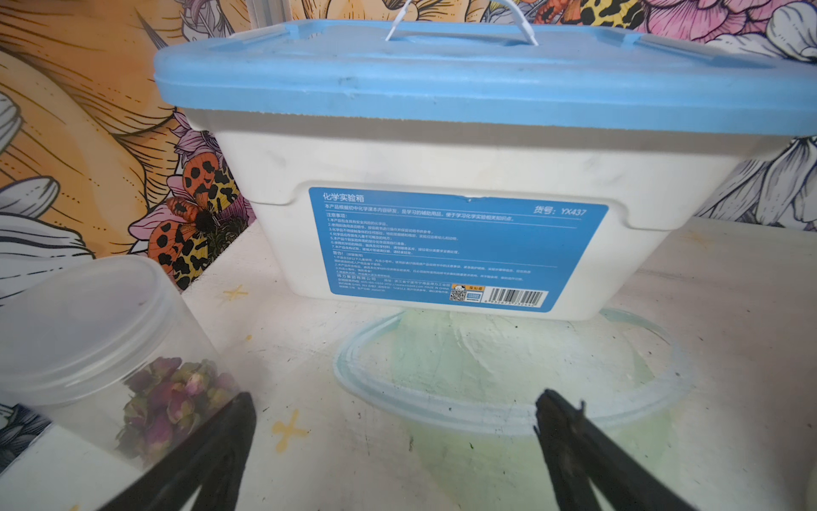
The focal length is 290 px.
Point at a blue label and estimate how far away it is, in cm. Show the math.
Pixel: (489, 252)
Edges: (320, 242), (580, 258)
Size in pixels = √((580 − 320)² + (258 − 242)²) = 260 px
Real size ≈ 17.4 cm
Distance = focal length × real size / size in pixels = 290 × 17.4 / 260 = 19.4 cm
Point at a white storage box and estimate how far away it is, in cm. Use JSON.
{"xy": [481, 171], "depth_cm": 15.1}
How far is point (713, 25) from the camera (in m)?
0.30
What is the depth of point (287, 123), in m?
0.14
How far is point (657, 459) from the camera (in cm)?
17.5
